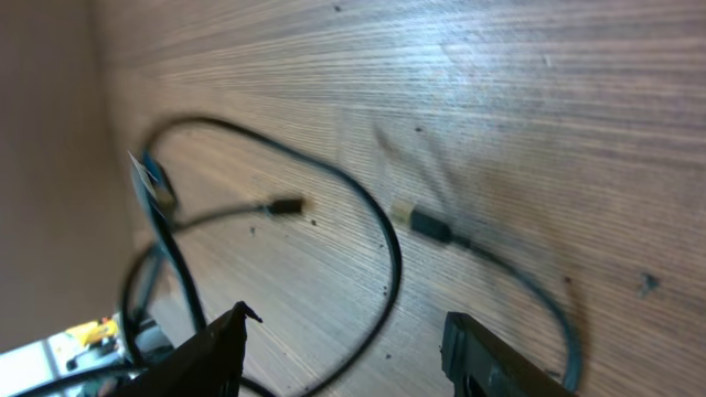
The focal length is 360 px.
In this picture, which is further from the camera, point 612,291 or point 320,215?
point 320,215

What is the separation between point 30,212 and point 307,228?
621 mm

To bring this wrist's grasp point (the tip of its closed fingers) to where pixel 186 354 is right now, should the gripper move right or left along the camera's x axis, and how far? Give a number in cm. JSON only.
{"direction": "left", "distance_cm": 3.1}

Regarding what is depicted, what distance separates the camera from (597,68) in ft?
0.422

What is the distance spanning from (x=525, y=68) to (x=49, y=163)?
758 millimetres

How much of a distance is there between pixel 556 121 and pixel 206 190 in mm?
359

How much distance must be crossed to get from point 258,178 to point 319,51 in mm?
131

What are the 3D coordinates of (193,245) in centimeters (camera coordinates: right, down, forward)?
(-20.9, 6.4, 47.9)

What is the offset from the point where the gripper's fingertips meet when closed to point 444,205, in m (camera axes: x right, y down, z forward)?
(0.050, -0.031, 0.093)

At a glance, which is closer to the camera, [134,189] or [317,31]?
[317,31]

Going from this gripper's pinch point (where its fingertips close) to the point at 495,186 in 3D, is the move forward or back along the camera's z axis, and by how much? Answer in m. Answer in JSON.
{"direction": "forward", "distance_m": 0.070}

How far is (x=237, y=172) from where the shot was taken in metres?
0.342

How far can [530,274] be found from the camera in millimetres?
163

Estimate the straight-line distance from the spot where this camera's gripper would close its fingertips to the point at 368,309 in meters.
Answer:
0.160

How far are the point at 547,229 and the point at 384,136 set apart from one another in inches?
3.82

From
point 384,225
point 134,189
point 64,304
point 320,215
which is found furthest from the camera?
point 64,304

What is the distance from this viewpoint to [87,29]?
1.987 ft

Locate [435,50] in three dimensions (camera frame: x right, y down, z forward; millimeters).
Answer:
(41, -71, 171)

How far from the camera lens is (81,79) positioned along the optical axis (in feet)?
2.026

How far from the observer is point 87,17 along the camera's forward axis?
60.1 centimetres

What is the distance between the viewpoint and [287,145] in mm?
275

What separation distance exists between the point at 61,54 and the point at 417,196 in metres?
0.692

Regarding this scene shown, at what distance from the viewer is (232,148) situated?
33.9 cm

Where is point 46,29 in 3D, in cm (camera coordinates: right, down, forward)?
(-48.6, -27.1, 57.0)

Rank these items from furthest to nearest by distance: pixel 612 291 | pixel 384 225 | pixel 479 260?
pixel 384 225 → pixel 479 260 → pixel 612 291

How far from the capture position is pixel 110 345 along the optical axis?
78.20 inches

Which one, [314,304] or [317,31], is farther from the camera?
[314,304]
